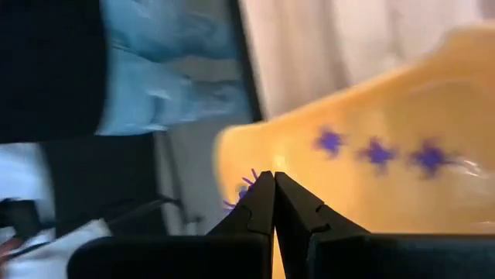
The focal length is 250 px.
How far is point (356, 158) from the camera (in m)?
0.22
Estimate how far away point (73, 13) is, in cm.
50.1
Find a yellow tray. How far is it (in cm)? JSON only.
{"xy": [385, 147], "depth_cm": 20.8}
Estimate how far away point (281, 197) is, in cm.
8.5
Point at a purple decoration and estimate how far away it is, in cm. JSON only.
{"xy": [329, 142], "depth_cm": 23.7}
